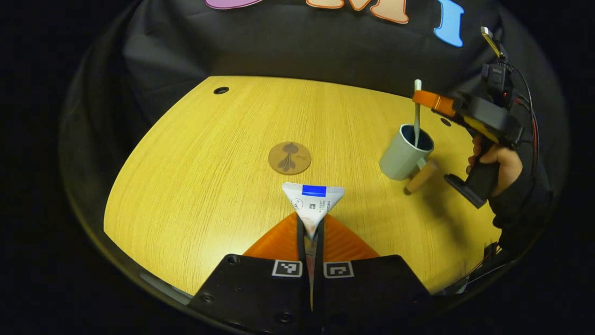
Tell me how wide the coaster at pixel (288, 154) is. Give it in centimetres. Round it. It measures about 9 cm.
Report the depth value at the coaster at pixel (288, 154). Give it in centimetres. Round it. It's 34 cm away.
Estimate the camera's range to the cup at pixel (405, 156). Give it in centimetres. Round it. I'd estimate 28 cm.
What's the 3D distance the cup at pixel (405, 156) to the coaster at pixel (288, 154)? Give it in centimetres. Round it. My estimate is 23 cm.
